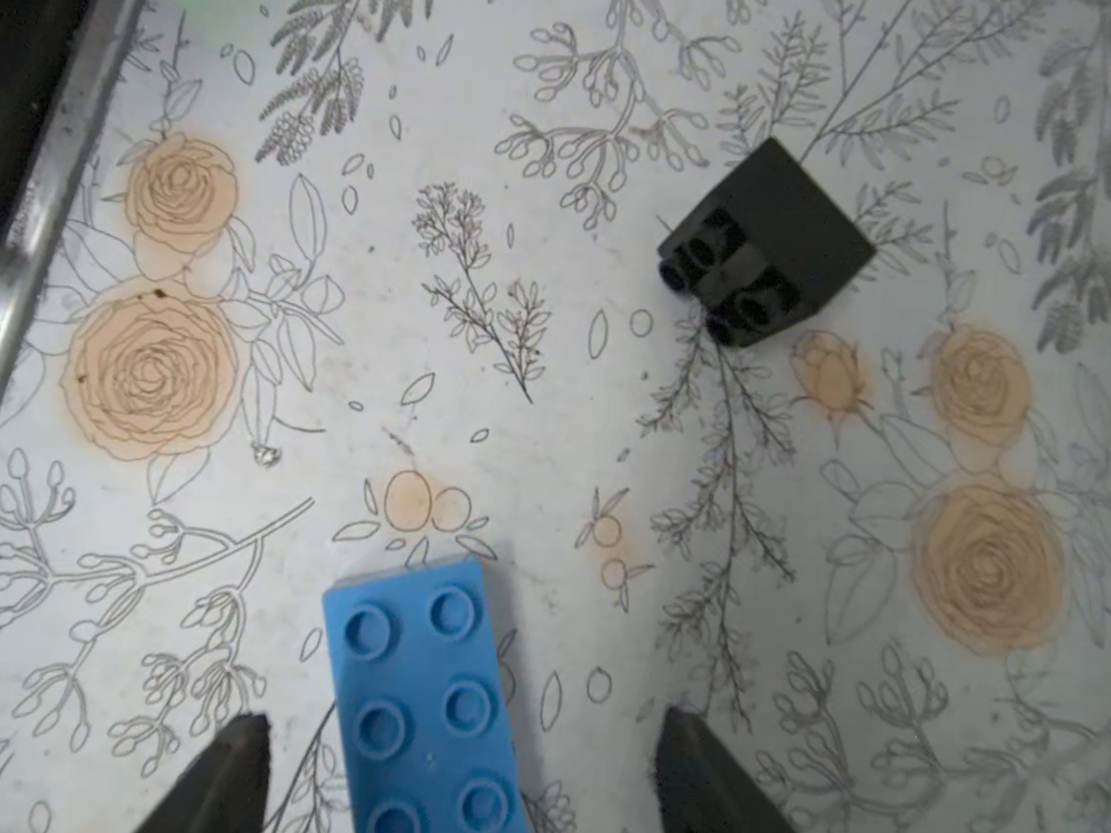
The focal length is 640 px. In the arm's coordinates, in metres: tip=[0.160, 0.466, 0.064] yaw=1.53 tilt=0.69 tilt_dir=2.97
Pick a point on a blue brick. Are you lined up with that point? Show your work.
Blue brick: pixel (424, 719)
Where the gripper would land if lowered straight down: (449, 703)
Gap right in the image ~ -0.005 m
Gap up in the image ~ -0.003 m
Image right, in the arm's axes = (cos(yaw), sin(yaw)) = (cos(1.53), sin(1.53)) = (0.041, 0.999)
Image up, in the arm's axes = (-sin(yaw), cos(yaw)) = (-0.999, 0.041)
Move = gap right * image right + gap up * image up = -0.005 * (0.041, 0.999) + (-0.003) * (-0.999, 0.041) = (0.003, -0.005) m
New position = tip + move = (0.160, 0.466) + (0.003, -0.005) = (0.163, 0.461) m
Distance to move = sqrt(0.003**2 + (-0.005)**2) = 0.006 m
Lined up (within 0.02 m)? 0.006 < 0.02, so yes
